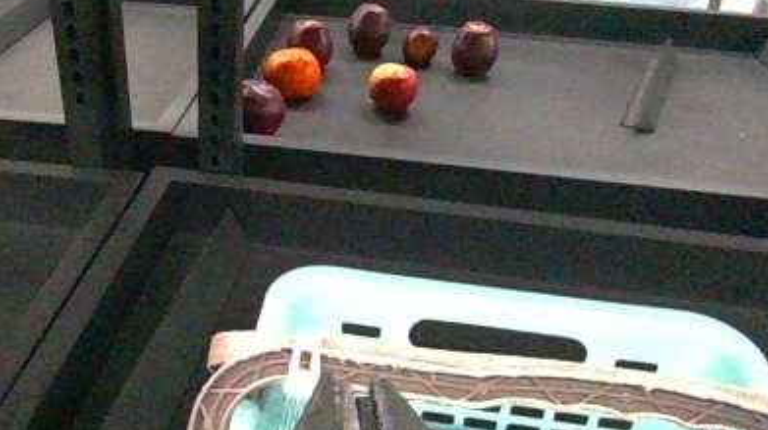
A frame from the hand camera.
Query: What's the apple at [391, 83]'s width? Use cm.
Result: Roughly 7.5 cm
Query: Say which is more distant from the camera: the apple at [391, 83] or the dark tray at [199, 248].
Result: The apple
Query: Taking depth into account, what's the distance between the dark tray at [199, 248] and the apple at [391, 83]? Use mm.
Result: Roughly 488 mm
